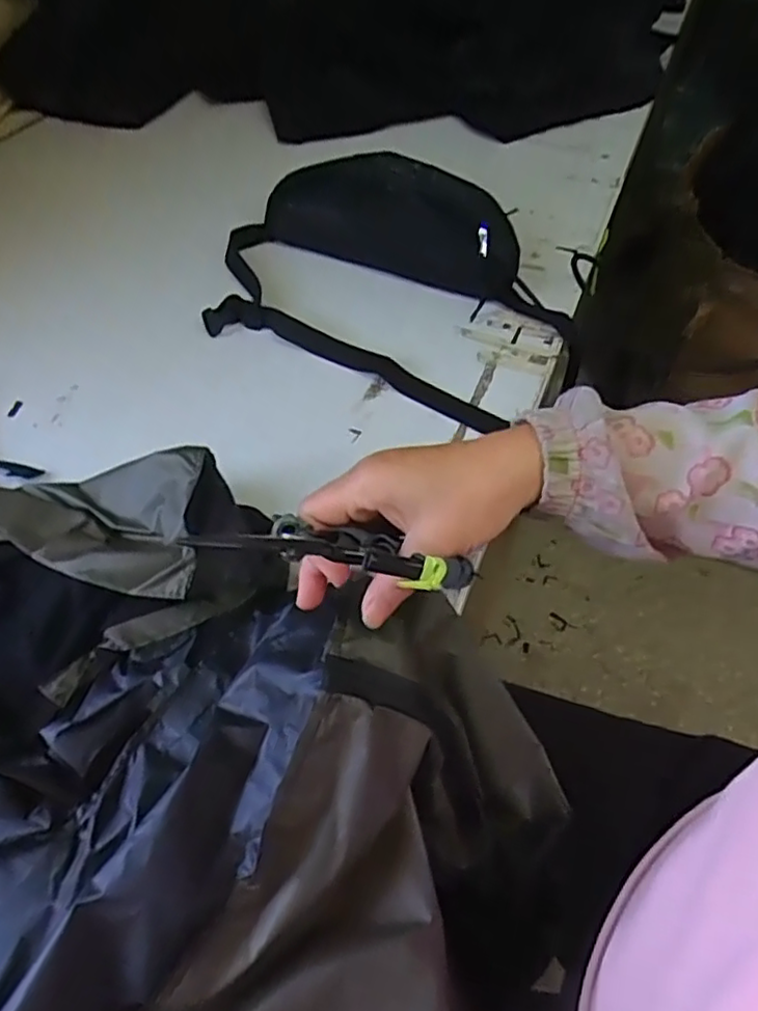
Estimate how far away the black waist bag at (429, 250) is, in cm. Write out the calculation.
Endpoints: (229, 235), (576, 360)
Real size ≈ 36.3 cm
Size in the image = √((576 − 229)² + (360 − 235)²) = 369 px
Focal length ≈ 670 px
Depth = focal length × real size ÷ size in the image = 670 × 36.3 ÷ 369 = 65.9 cm
